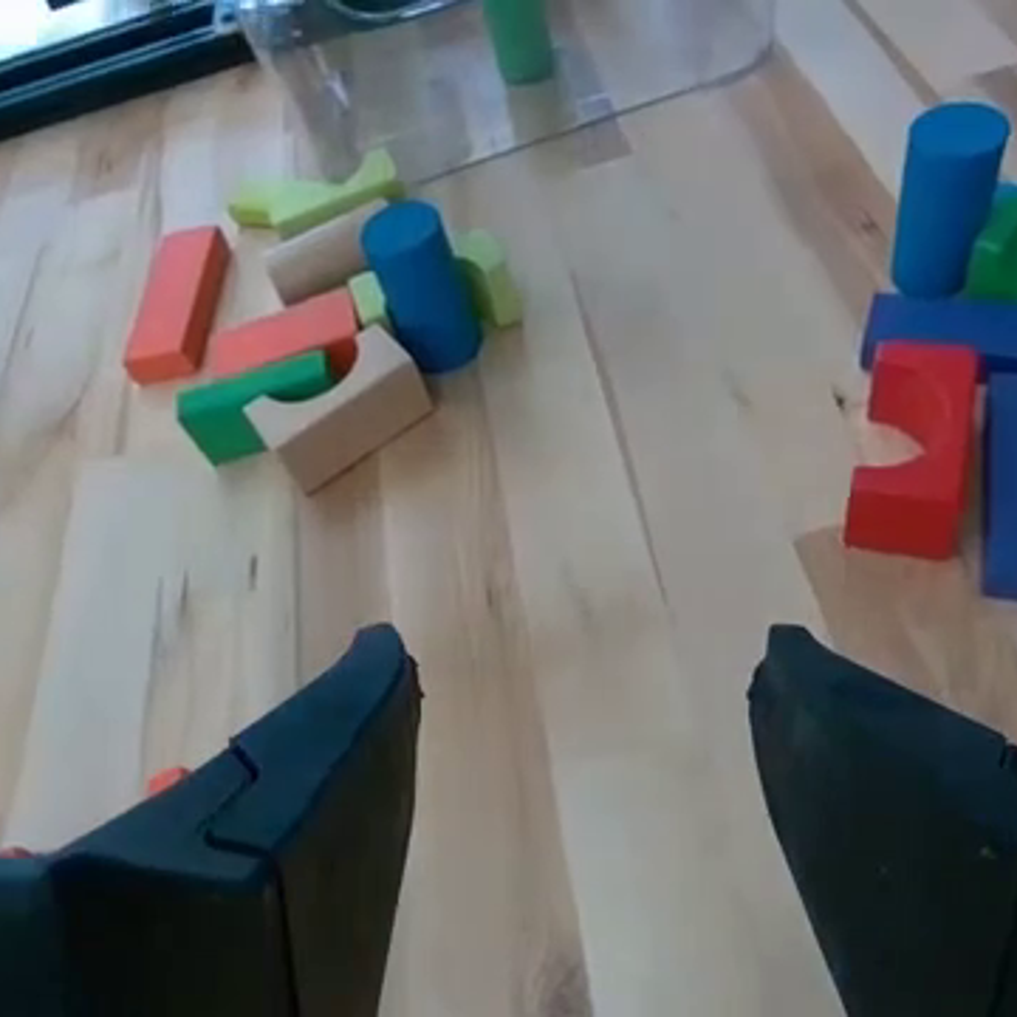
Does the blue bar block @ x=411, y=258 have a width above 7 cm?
No.

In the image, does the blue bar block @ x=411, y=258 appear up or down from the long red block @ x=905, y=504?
Up.

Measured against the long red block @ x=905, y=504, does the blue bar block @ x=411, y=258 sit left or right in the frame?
Left.

